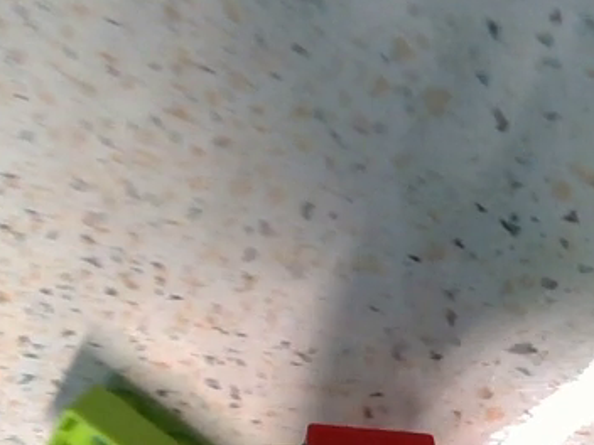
Prompt: For this image, determine the depth of the surface at (400, 86). [cm]
Response: 9.9

Prompt: distance camera the surface at (218, 132)
[cm]
Response: 11.6

Prompt: Measure the surface at (392, 385) to the surface at (203, 177), straight line. [cm]
Response: 5.2

Prompt: Please tell me the depth of the surface at (250, 309) as seen from the camera. [cm]
Response: 12.9

Prompt: Compute the depth of the surface at (240, 248) in camera coordinates. [cm]
Response: 12.4

Prompt: distance the surface at (400, 86) and the surface at (218, 132)
[cm]
Response: 3.4

Prompt: Depth estimate for the surface at (392, 385), please. [cm]
Response: 12.2

Prompt: How much is the distance from the surface at (240, 248) to the surface at (132, 63) in cm?
Response: 3.7

